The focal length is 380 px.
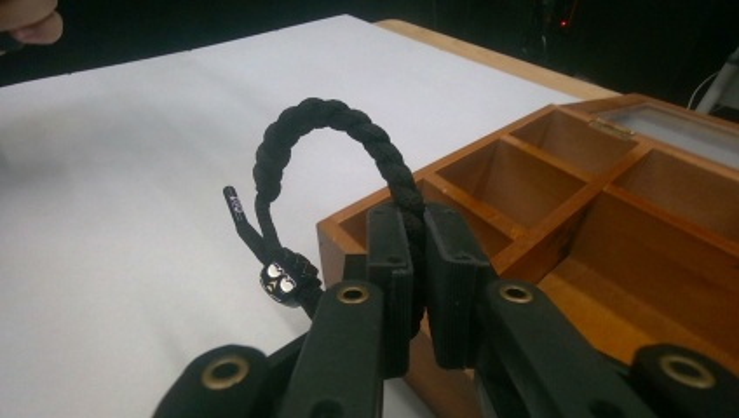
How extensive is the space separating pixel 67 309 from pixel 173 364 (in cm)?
7.1

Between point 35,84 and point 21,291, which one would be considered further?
point 35,84

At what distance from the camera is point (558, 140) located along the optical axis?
0.856ft

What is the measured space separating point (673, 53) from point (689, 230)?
1660mm

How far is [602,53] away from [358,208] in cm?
199.9

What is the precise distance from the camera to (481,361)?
0.234 ft

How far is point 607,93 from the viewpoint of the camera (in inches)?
17.07

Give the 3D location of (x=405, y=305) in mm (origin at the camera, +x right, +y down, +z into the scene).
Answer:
(7, 18, 69)

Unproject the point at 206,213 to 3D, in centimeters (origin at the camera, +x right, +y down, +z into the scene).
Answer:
(-10.7, 0.3, 24.8)

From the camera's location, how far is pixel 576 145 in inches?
9.98

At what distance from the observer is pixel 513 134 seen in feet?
0.767

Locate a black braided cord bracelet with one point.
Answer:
[321, 131]

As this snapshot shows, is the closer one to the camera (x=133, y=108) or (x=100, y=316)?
(x=100, y=316)

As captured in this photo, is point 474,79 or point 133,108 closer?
point 133,108

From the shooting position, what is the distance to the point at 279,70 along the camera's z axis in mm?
432

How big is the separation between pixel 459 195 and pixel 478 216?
1.5 centimetres

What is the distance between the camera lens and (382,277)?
0.069 m

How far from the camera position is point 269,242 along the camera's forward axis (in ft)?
0.329
